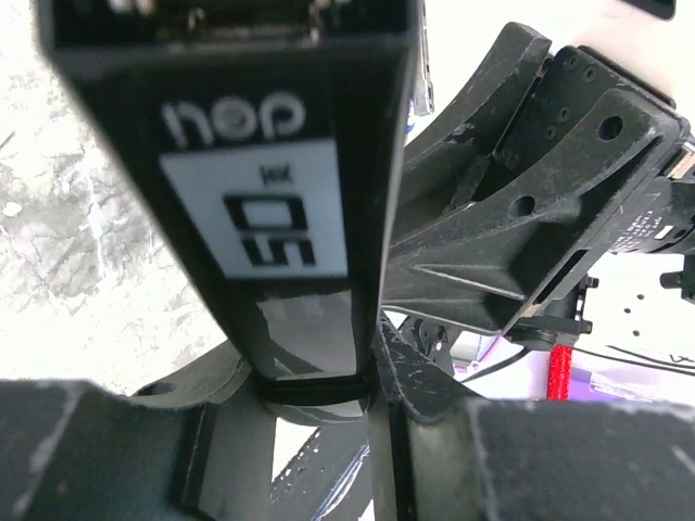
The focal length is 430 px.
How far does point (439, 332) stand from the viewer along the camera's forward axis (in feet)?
1.60

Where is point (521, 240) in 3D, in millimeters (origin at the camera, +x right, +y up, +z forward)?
(66, 9, 160)

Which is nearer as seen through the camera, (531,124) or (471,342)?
(531,124)

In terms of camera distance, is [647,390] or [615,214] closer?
[615,214]

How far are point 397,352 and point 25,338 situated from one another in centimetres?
20.2

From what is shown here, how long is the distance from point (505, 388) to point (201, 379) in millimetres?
690

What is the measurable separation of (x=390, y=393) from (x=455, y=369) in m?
0.51

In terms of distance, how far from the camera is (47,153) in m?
0.21

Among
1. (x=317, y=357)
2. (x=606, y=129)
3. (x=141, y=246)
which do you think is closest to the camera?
(x=317, y=357)

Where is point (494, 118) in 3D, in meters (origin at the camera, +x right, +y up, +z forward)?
(0.060, 0.058, 0.171)

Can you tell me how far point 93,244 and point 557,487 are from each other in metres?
0.25

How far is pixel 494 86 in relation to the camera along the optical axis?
0.16 m

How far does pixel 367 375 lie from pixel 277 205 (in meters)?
0.04

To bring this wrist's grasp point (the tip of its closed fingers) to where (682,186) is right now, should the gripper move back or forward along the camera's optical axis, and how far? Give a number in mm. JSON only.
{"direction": "forward", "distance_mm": 21}

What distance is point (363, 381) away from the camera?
3.24 inches

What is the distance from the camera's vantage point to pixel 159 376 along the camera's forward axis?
0.849 feet

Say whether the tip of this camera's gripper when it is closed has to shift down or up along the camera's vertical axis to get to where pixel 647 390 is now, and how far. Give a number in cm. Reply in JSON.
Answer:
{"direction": "down", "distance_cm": 22.6}

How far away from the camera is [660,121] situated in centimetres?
11.7

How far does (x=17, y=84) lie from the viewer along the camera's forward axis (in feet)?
0.66

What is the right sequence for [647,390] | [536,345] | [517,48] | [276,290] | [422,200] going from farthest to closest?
[647,390]
[536,345]
[422,200]
[517,48]
[276,290]

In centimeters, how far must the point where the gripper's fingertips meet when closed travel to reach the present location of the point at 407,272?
3.5

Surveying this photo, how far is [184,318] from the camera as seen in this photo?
0.27 m

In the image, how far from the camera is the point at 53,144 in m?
0.21

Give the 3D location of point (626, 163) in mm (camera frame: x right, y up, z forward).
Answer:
(83, 30, 124)

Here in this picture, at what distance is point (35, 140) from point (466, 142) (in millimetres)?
206

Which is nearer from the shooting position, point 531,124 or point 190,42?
point 190,42

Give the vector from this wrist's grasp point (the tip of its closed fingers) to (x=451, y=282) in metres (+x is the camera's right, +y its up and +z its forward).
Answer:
(0.048, 0.010, 0.023)
